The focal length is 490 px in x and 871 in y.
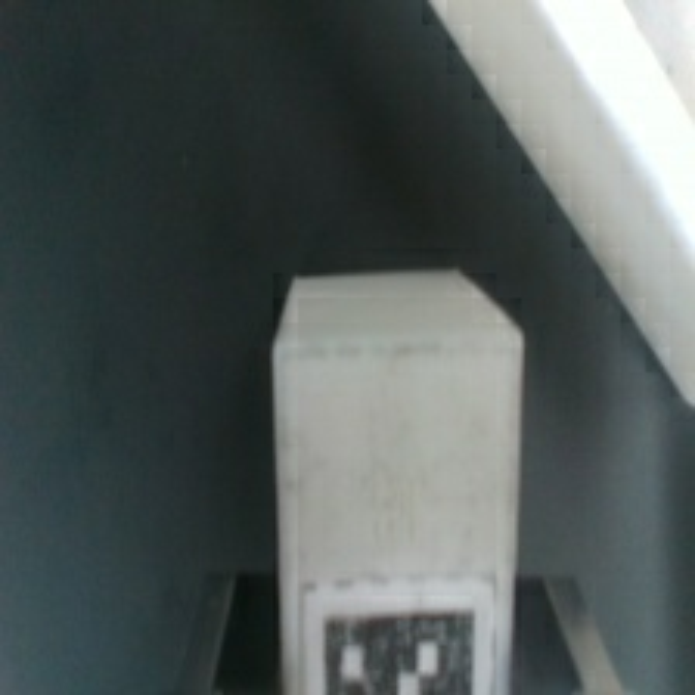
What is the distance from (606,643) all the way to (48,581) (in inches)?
4.32

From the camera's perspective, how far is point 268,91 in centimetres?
8.5

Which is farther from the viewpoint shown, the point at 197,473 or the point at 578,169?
the point at 197,473

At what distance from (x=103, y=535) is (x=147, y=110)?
0.149ft

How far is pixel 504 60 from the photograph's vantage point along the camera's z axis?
0.235ft

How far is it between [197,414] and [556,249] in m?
0.068

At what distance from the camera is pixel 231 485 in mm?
93

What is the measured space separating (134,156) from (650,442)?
9.9cm

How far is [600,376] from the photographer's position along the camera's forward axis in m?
0.092

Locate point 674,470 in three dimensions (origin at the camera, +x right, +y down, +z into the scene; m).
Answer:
(0.062, 0.014, 0.095)

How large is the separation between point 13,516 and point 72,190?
0.037 metres

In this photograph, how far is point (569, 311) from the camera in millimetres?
91

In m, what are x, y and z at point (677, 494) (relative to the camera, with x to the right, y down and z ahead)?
(0.063, 0.017, 0.095)

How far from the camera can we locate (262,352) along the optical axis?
0.295 feet

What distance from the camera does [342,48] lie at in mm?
84

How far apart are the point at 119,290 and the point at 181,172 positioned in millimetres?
17

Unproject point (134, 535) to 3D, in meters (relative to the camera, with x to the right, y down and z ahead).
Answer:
(-0.041, 0.021, 0.094)

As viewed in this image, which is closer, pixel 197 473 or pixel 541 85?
pixel 541 85

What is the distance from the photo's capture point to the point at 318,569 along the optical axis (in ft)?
0.191

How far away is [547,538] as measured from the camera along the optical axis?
0.096m
